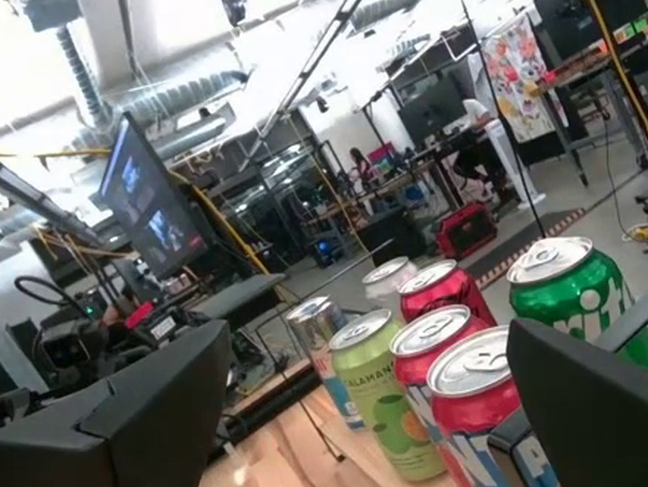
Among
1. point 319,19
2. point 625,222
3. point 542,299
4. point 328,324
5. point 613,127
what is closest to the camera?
point 542,299

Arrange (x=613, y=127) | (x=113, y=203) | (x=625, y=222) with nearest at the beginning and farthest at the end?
(x=113, y=203) → (x=625, y=222) → (x=613, y=127)

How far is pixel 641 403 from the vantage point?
0.07m

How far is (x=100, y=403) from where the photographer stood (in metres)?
0.07

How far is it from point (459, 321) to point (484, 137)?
431.5 centimetres

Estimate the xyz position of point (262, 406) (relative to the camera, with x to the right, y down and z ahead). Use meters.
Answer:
(-0.103, 0.273, 0.790)

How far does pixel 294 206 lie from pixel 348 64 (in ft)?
5.35

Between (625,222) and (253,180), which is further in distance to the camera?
(253,180)

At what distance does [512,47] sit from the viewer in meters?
3.97

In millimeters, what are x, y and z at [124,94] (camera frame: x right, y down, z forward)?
(-1718, -1276, 4125)

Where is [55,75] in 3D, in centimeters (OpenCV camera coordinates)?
(-214.3, -133.6, 382.0)

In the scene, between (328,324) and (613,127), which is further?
(613,127)

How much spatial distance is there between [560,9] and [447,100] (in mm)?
1910

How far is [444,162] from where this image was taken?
176.59 inches

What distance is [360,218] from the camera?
496.0 centimetres

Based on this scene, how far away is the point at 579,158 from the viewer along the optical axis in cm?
415.4

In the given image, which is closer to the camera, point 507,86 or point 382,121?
point 507,86

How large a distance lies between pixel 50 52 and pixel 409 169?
314.9 cm

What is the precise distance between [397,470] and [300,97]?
16.663 feet

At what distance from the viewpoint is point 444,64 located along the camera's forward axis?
4936 millimetres

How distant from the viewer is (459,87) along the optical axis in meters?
4.45

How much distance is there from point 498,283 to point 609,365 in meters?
3.15

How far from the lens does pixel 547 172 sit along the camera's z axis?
481.9 cm
